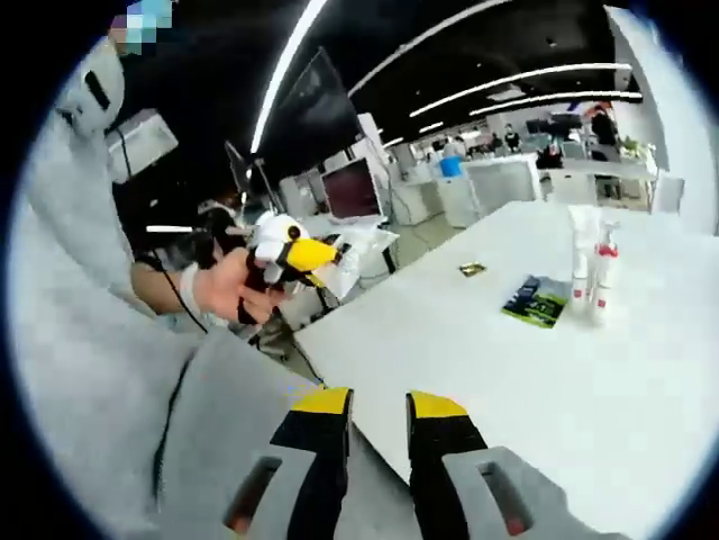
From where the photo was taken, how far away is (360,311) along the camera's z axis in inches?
23.35

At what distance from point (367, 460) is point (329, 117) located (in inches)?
33.56

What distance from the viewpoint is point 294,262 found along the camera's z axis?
8.22 inches

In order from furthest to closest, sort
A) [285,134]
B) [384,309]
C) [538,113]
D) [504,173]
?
[538,113], [504,173], [285,134], [384,309]

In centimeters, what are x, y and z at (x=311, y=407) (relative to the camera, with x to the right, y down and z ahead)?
(-2.5, 5.1, 8.5)

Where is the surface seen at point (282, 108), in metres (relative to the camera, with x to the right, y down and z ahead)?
(-0.419, -0.792, 0.812)

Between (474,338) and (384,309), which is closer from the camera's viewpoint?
(474,338)

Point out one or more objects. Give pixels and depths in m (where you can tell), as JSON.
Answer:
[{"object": "taller tube", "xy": [582, 267]}, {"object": "dark green booklet", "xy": [536, 299], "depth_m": 0.388}, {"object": "white table", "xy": [629, 416]}]

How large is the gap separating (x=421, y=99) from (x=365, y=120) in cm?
134.2

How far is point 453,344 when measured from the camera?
1.263 feet

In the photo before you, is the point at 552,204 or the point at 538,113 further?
the point at 538,113

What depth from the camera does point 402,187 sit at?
3.614 metres

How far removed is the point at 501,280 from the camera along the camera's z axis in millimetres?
492

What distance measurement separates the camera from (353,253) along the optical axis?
0.608 feet

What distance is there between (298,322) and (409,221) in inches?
103.64

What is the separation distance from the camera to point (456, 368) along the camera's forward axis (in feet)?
1.103

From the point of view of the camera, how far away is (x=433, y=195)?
371.0 cm

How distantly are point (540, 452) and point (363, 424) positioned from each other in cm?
24.3
